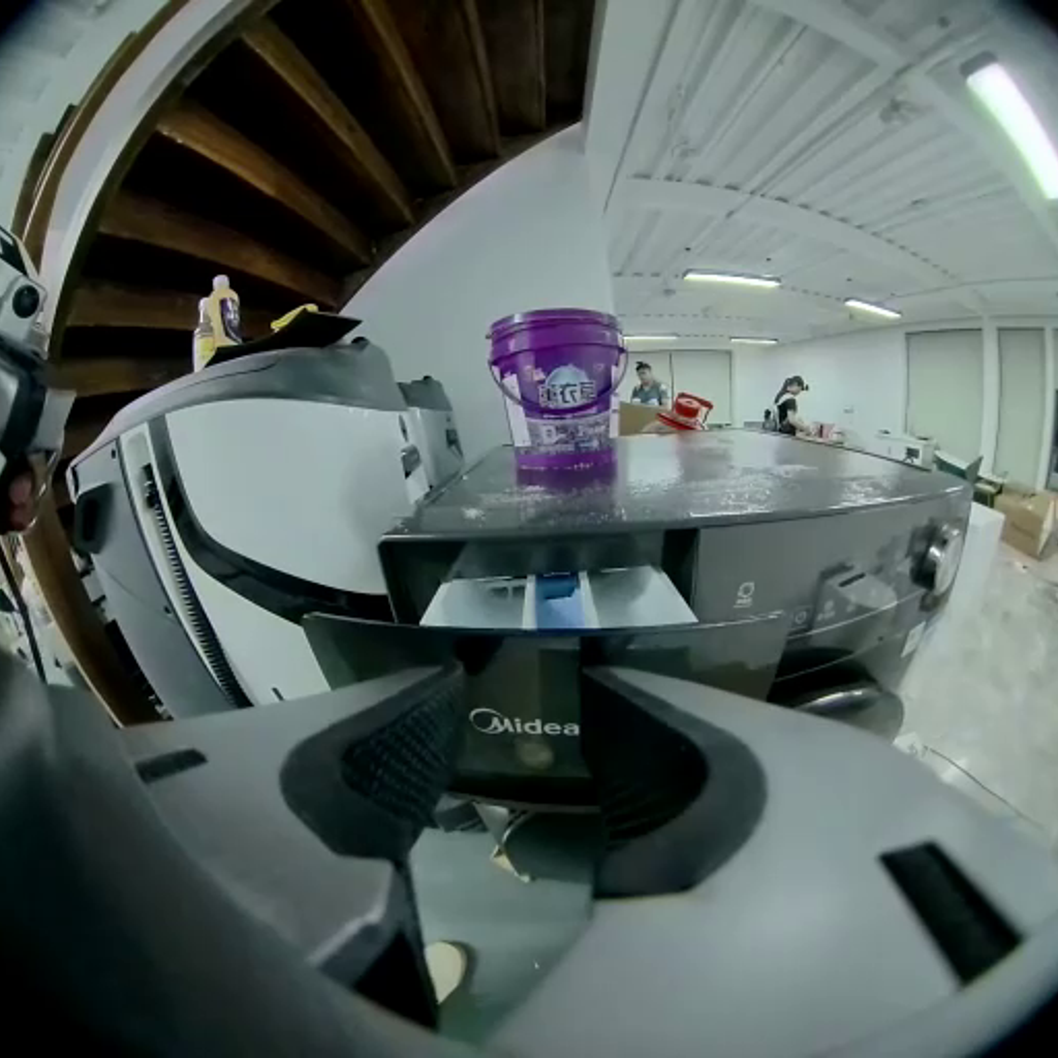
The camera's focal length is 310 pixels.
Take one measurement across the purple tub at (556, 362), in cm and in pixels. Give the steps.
True size ≈ 13.2 cm
Edge pixels: (504, 393), (616, 386)
Size in the image = √((616 - 504)² + (393 - 386)²) = 112 px
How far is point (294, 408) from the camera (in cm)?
33.8
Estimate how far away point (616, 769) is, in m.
0.076
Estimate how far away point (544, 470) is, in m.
0.366
